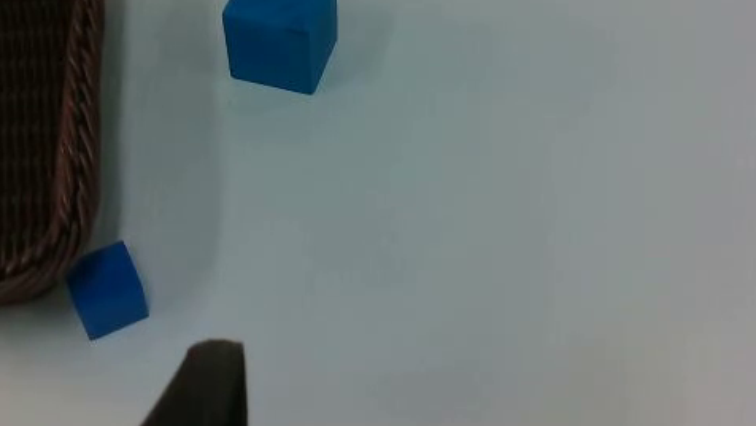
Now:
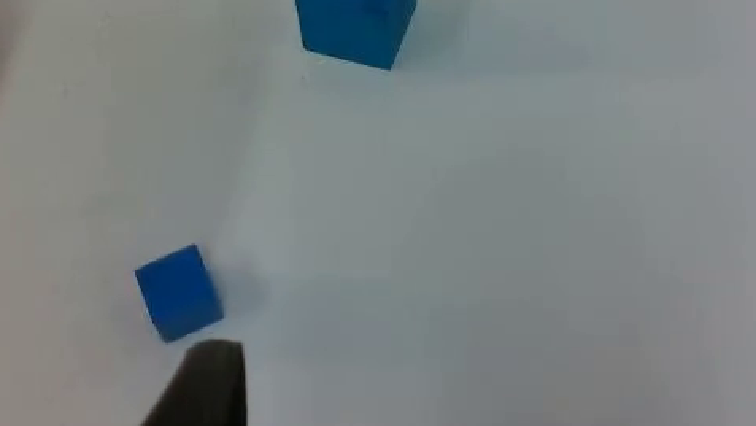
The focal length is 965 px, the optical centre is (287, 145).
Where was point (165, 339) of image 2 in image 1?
[90, 337]
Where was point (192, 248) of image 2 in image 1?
[120, 246]
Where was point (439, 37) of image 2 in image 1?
[357, 68]
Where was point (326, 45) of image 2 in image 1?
[252, 72]
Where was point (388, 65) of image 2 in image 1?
[310, 91]
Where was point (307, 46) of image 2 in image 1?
[234, 74]
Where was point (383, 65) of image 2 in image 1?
[306, 91]
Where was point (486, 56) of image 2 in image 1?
[401, 84]
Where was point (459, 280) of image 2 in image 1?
[377, 277]
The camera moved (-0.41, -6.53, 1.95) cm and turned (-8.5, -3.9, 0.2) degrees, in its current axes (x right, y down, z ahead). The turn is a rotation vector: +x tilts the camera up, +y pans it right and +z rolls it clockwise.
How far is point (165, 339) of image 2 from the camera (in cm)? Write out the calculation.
Match in image 1: (90, 337)
Lens distortion: small
Corrected for the turn = (90, 337) rotated by (8.5, 3.9, -0.2) degrees = (161, 191)
Disparity in y = 191 - 339 = -148 px
Pixels from centre = 191 - 145 = 46 px
Depth = (focal length · move down - pixels from centre · move ahead) / disparity = (965 · (-6.53) - 46 · 1.95) / (-148) = (-6301.45 - 89.7) / (-148) = -6391.15 / (-148) = 43.2 cm
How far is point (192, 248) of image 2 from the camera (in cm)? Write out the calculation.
Match in image 1: (120, 246)
Lens distortion: small
Corrected for the turn = (120, 246) rotated by (8.5, 3.9, -0.2) degrees = (188, 103)
Disparity in y = 103 - 248 = -145 px
Pixels from centre = 103 - 145 = -42 px
Depth = (focal length · move down - pixels from centre · move ahead) / disparity = (965 · (-6.53) - (-42) · 1.95) / (-145) = (-6301.45 - (-81.9)) / (-145) = -6219.55 / (-145) = 42.9 cm
